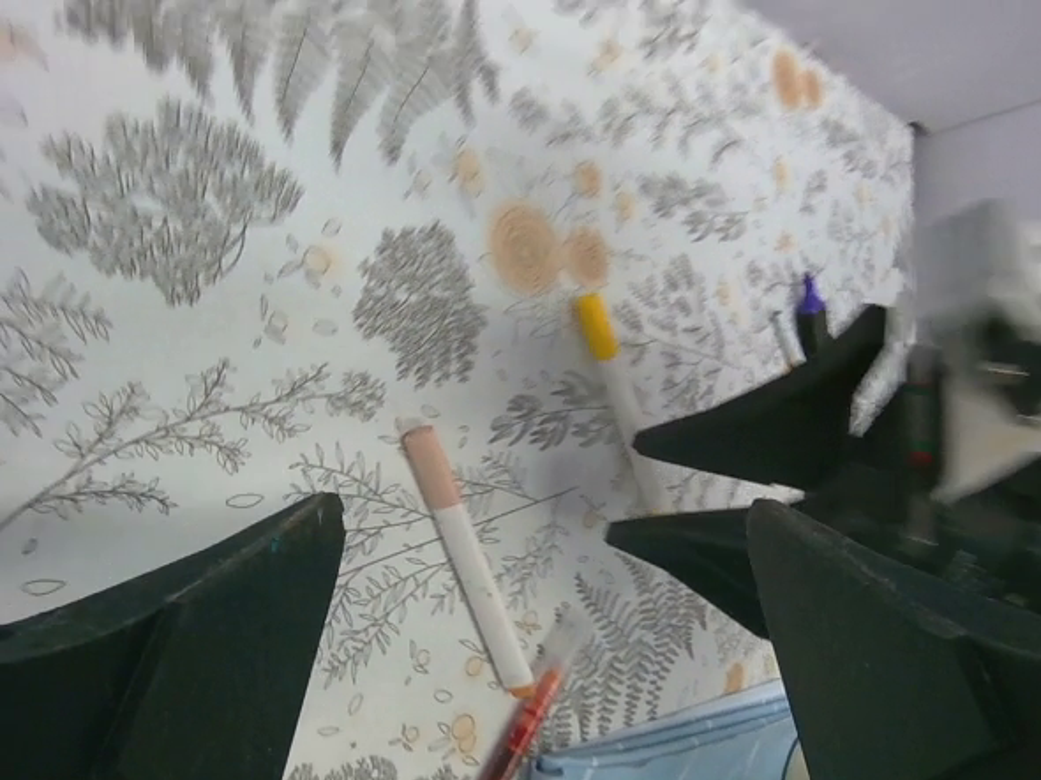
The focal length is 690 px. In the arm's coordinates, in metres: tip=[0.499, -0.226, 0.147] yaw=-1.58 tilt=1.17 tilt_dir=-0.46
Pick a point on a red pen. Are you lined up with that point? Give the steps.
Red pen: at (503, 759)
Where the gripper would land if lowered straight down: (297, 506)
Offset right in the picture ≈ 0.094 m
Offset up in the picture ≈ -0.104 m
Picture right, in the arm's axes = (cos(yaw), sin(yaw)) = (cos(-1.58), sin(-1.58)) = (-0.009, -1.000)
Picture up, in the arm's axes = (-sin(yaw), cos(yaw)) = (1.000, -0.009)
Move = offset right × picture right + offset up × picture up = 0.094 × (-0.009, -1.000) + (-0.104) × (1.000, -0.009) = (-0.105, -0.093) m
New position = tip + move = (0.499, -0.226) + (-0.105, -0.093) = (0.394, -0.319) m
Distance to move = √((-0.105)² + (-0.093)²) = 0.140 m
Lined up (within 0.02 m)? 0.140 ≥ 0.02, so no
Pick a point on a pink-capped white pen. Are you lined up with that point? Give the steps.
Pink-capped white pen: at (463, 574)
Where the gripper would land if lowered straight down: (297, 506)
Offset right in the picture ≈ 0.064 m
Offset up in the picture ≈ -0.025 m
Picture right, in the arm's axes = (cos(yaw), sin(yaw)) = (cos(-1.58), sin(-1.58)) = (-0.009, -1.000)
Picture up, in the arm's axes = (-sin(yaw), cos(yaw)) = (1.000, -0.009)
Move = offset right × picture right + offset up × picture up = 0.064 × (-0.009, -1.000) + (-0.025) × (1.000, -0.009) = (-0.026, -0.064) m
New position = tip + move = (0.499, -0.226) + (-0.026, -0.064) = (0.473, -0.290) m
Distance to move = √((-0.026)² + (-0.064)²) = 0.069 m
Lined up (within 0.02 m)? 0.069 ≥ 0.02, so no
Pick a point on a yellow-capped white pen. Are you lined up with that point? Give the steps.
Yellow-capped white pen: at (609, 362)
Where the gripper would land if lowered straight down: (297, 506)
Offset right in the picture ≈ 0.153 m
Offset up in the picture ≈ 0.070 m
Picture right, in the arm's axes = (cos(yaw), sin(yaw)) = (cos(-1.58), sin(-1.58)) = (-0.009, -1.000)
Picture up, in the arm's axes = (-sin(yaw), cos(yaw)) = (1.000, -0.009)
Move = offset right × picture right + offset up × picture up = 0.153 × (-0.009, -1.000) + 0.070 × (1.000, -0.009) = (0.069, -0.154) m
New position = tip + move = (0.499, -0.226) + (0.069, -0.154) = (0.568, -0.380) m
Distance to move = √(0.069² + (-0.154)²) = 0.169 m
Lined up (within 0.02 m)? 0.169 ≥ 0.02, so no
